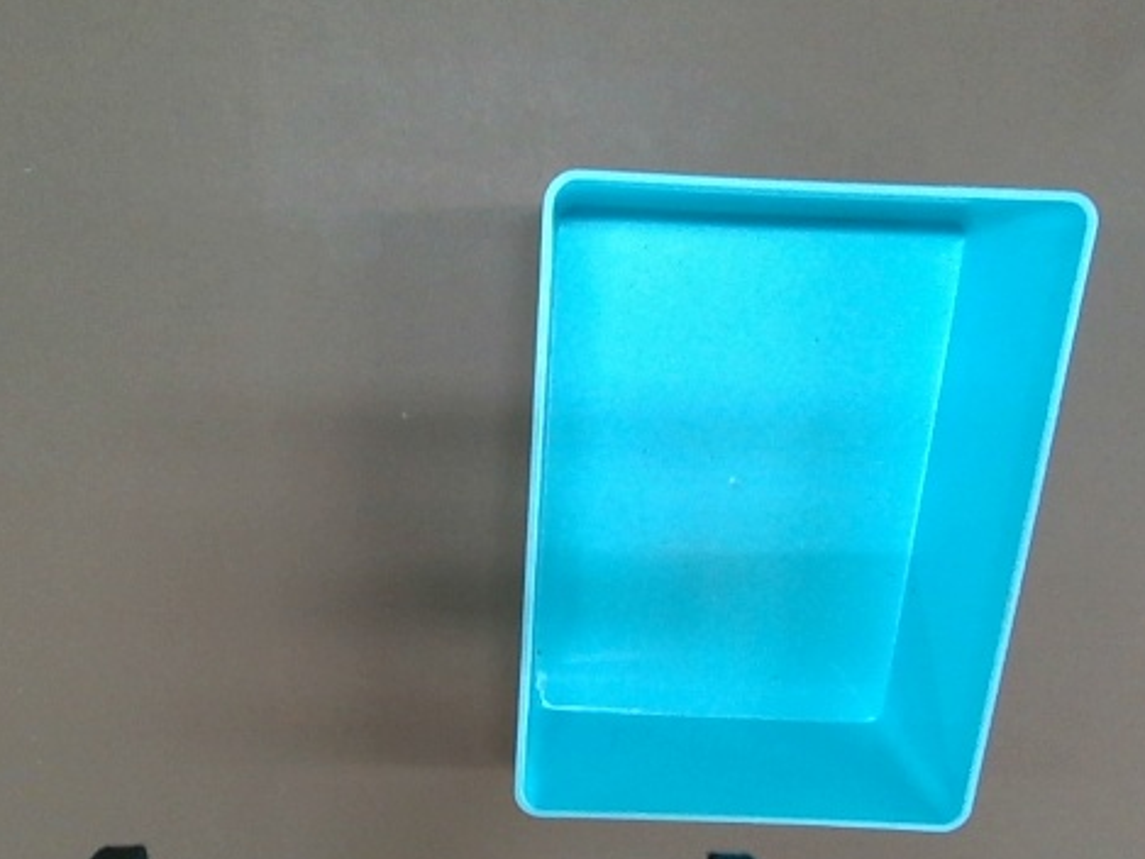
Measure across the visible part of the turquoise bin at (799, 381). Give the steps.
Actual span ≈ 25.8 cm
Opposite edges: (532, 490), (1034, 514)
Apparent span = √((1034 − 532)² + (514 − 490)²) = 503 px
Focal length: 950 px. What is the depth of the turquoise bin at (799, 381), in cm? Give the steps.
Distance from the camera = focal length × actual span ÷ apparent span = 950 × 25.8 ÷ 503 = 48.7 cm
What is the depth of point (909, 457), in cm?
53.8
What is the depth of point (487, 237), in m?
0.51
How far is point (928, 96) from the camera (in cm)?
48.2
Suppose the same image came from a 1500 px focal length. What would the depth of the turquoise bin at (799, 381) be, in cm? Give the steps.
Distance from the camera = focal length × actual span ÷ apparent span = 1500 × 25.8 ÷ 503 = 76.9 cm
